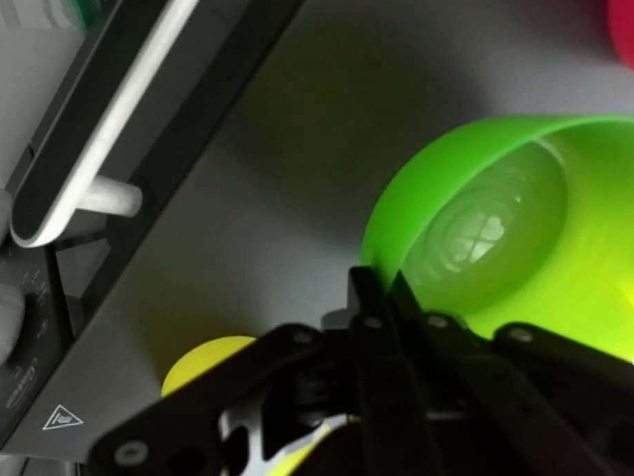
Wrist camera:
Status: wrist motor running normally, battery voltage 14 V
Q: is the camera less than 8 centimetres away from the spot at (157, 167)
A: no
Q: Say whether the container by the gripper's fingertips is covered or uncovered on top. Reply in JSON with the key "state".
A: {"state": "uncovered"}
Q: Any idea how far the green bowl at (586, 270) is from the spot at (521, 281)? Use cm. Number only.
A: 2.5
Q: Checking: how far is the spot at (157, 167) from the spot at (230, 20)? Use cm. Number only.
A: 5.9
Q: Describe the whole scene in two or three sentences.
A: A black gripper reaches in from the bottom of the view, with its fingertips at the rim of a bright green container on a grey surface. Part of a yellow object shows behind the gripper, and a bit of something red or pink is in the top right corner. On the left is a dark appliance with a long white handle and some knobs.
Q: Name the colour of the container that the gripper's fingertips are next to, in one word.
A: Green
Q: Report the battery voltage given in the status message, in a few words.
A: 14 V
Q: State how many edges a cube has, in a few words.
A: Twelve edges
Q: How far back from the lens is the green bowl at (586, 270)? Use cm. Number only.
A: 21.8
